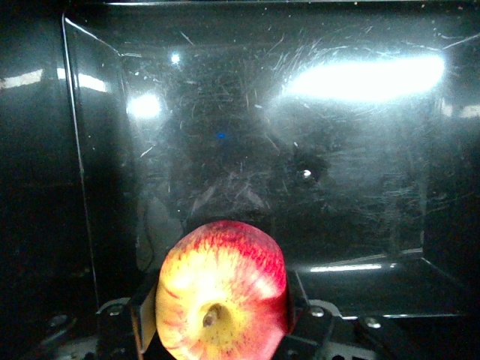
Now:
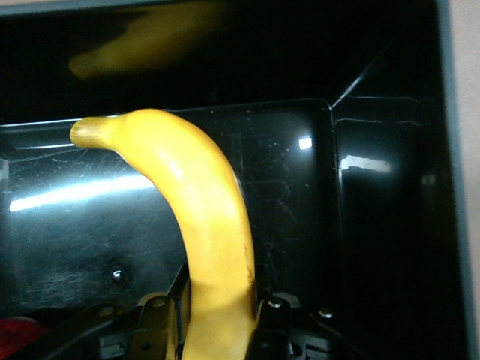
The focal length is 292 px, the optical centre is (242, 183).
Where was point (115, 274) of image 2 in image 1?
[302, 173]
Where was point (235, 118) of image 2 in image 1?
[444, 14]
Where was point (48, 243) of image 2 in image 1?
[234, 139]
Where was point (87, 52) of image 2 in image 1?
out of view
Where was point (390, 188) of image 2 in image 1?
out of view
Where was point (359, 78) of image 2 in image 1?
out of view
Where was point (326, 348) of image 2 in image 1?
on the gripper
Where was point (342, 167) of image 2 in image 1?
out of view
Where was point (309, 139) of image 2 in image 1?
out of view
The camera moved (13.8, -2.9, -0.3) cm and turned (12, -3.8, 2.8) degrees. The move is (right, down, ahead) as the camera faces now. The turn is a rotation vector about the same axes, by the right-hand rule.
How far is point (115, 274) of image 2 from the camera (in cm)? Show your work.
Same point in image 1: (302, 173)
Lens distortion: small
Corrected for the turn = (302, 173) rotated by (-12, 3.8, -2.8) degrees = (324, 232)
Disparity in x = 324 − 115 = 209 px
Pixels from centre = 324 − 242 = 82 px
Depth = (focal length × move right − pixels from centre × move ahead) ÷ disparity = (292 × 13.8 − 82 × (-0.3)) ÷ 209 = (4029.6 − (-24.6)) ÷ 209 = 4054.2 ÷ 209 = 19.4 cm
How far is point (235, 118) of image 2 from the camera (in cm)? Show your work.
Same point in image 1: (444, 14)
Lens distortion: small
Corrected for the turn = (444, 14) rotated by (-12, 3.8, -2.8) degrees = (446, 73)
Disparity in x = 446 − 235 = 211 px
Pixels from centre = 446 − 242 = 204 px
Depth = (focal length × move right − pixels from centre × move ahead) ÷ disparity = (292 × 13.8 − 204 × (-0.3)) ÷ 211 = (4029.6 − (-61.2)) ÷ 211 = 4090.8 ÷ 211 = 19.4 cm
